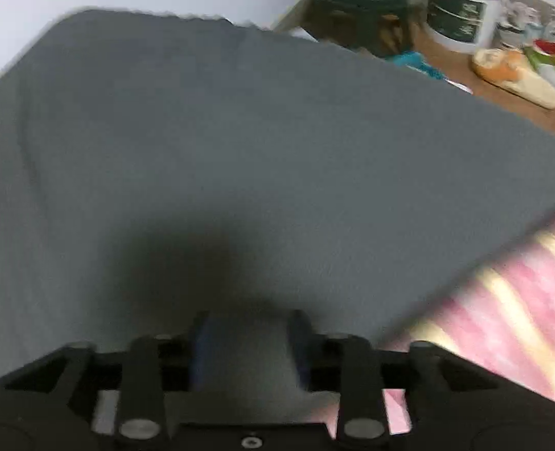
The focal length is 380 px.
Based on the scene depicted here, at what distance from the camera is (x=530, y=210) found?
0.207 meters

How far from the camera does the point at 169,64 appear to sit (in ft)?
1.007

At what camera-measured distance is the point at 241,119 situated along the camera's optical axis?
267 millimetres

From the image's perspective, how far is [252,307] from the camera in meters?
0.211

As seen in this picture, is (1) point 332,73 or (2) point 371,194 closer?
(2) point 371,194

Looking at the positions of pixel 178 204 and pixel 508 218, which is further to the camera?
pixel 178 204

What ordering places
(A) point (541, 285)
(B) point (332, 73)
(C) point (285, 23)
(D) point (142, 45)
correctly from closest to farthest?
(A) point (541, 285) < (B) point (332, 73) < (D) point (142, 45) < (C) point (285, 23)

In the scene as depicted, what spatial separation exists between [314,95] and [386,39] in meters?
0.709

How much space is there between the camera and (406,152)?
23.7 cm

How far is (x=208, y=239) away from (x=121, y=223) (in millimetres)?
65

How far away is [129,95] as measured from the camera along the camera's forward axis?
299 millimetres

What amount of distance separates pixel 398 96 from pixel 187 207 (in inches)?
6.49

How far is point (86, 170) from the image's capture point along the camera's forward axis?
0.896ft

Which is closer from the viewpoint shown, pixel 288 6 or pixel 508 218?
pixel 508 218

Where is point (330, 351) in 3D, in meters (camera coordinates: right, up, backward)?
(0.014, -0.034, -0.100)

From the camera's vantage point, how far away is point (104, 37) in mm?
349

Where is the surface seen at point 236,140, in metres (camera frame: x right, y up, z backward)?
(-0.027, 0.058, -0.261)

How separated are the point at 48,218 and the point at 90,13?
290mm

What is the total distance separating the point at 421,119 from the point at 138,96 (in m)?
0.222

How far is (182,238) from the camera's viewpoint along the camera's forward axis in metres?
0.236

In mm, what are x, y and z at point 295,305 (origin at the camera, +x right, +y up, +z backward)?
(10, -43, -208)

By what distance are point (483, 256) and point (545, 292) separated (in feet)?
0.150

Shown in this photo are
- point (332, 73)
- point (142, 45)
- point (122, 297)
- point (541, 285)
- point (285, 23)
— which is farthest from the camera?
point (285, 23)
